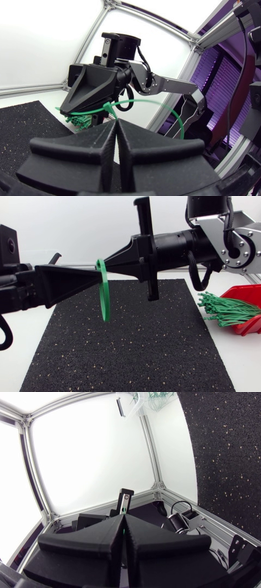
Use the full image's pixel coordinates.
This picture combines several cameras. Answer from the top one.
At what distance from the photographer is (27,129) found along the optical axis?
0.34 meters

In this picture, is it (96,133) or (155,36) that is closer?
(96,133)

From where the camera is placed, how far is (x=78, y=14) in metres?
0.59

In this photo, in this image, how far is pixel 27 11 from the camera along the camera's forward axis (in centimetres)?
28.2

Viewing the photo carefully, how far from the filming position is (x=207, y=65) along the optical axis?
2253 mm

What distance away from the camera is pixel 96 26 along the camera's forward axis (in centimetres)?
77.8

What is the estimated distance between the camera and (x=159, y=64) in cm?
78.5

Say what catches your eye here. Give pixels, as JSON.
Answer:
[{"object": "tie", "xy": [111, 105]}]

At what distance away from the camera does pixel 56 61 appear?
2.219ft

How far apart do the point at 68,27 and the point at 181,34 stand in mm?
739

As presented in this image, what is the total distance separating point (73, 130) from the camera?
1.748 feet

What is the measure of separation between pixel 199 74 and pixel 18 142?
2844mm

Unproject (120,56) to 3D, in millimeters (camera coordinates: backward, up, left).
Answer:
(-221, 78, 18)

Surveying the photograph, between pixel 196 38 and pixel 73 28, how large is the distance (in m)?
0.81

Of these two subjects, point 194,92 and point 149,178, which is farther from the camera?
point 194,92

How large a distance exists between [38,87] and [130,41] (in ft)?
2.18

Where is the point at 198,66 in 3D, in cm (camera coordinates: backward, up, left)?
(-230.6, 64.5, -147.4)

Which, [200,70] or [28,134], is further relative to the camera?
[200,70]
